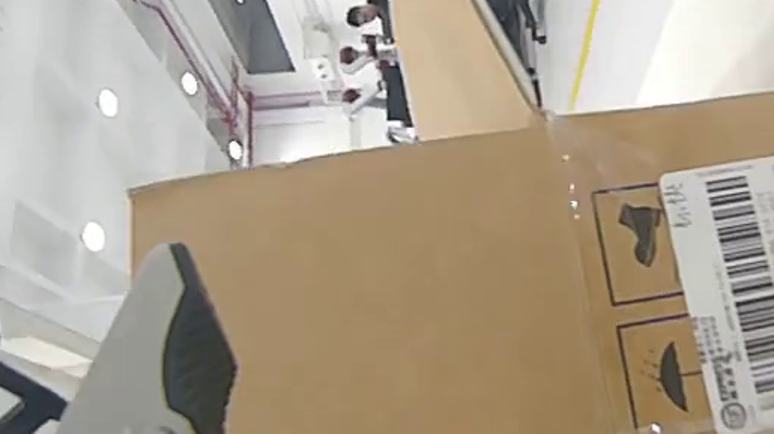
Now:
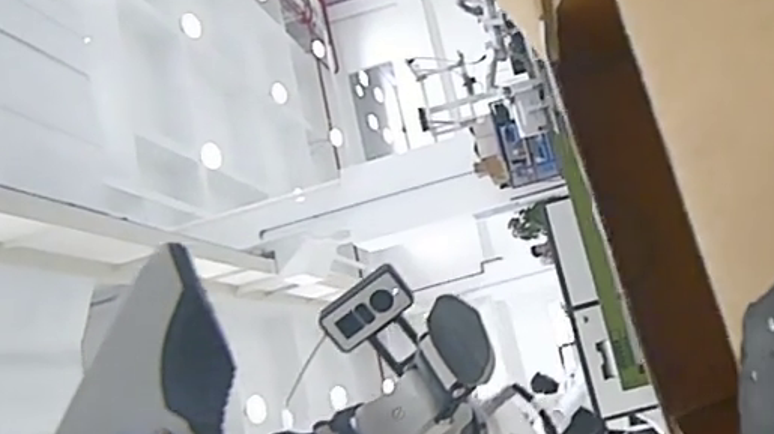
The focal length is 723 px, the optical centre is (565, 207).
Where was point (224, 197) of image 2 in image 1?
[95, 282]
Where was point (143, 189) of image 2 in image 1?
[8, 259]
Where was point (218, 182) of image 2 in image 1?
[93, 266]
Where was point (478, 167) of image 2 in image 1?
hidden
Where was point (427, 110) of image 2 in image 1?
hidden
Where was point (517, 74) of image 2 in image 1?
hidden
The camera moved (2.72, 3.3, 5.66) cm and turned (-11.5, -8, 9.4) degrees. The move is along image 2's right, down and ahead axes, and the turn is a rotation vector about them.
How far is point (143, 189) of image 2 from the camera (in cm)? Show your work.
In image 1: (8, 259)
Lens distortion: too large to triangulate
Depth ≈ 450.8 cm
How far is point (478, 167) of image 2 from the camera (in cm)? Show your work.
In image 1: hidden, so can't triangulate
Depth ≈ 601.2 cm
